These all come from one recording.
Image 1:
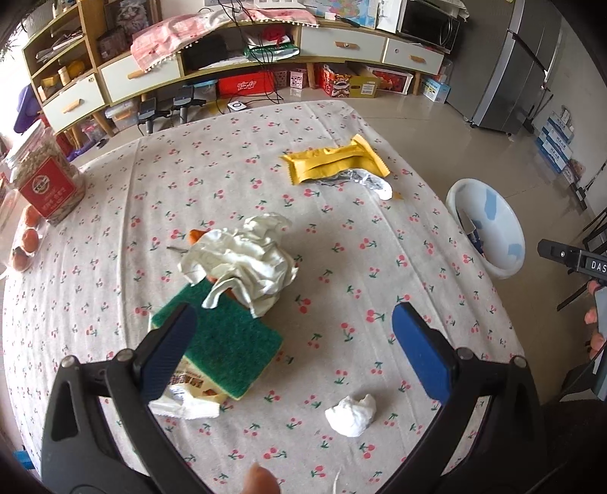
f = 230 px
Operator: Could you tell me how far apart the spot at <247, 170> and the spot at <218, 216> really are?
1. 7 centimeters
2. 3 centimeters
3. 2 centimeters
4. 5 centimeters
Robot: 1
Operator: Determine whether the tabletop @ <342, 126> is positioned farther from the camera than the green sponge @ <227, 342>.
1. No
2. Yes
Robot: 2
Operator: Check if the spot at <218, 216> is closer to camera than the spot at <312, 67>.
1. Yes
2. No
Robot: 1
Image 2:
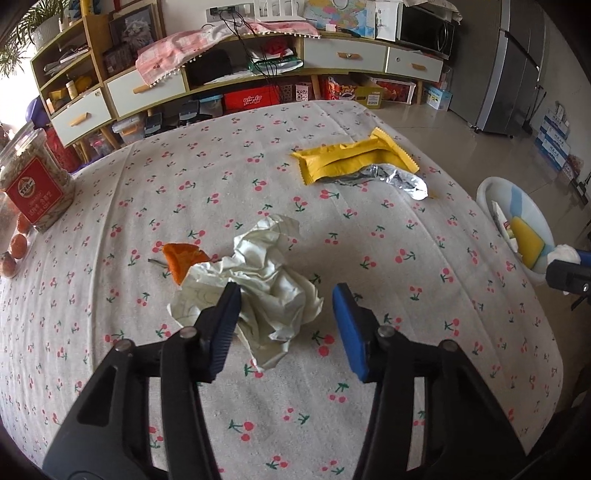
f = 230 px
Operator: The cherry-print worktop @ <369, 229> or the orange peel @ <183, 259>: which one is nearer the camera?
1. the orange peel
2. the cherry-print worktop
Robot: 1
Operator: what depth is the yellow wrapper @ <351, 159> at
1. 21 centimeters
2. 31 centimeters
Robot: 1
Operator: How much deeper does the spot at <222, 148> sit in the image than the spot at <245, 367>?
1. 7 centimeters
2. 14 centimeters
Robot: 2
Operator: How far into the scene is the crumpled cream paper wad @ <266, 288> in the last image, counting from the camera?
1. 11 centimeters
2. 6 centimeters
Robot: 1
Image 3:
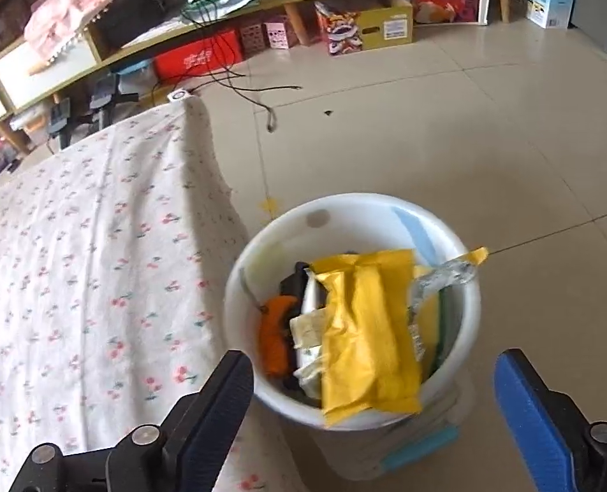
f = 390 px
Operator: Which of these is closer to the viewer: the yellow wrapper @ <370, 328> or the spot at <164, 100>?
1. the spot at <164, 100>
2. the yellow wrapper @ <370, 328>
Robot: 2
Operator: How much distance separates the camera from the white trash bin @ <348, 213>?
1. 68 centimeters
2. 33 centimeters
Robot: 2
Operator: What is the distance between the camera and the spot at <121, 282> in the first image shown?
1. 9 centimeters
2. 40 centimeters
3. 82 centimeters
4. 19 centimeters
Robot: 4
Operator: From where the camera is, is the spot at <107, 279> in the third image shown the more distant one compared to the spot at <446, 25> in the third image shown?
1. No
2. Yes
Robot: 1
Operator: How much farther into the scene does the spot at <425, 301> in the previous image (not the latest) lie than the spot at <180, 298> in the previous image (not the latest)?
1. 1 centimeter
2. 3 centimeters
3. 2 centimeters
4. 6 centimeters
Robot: 2
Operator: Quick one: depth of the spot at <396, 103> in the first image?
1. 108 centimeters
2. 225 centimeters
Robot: 1
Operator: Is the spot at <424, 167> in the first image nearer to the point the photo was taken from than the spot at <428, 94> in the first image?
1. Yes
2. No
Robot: 1
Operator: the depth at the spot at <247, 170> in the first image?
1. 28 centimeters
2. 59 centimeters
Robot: 1
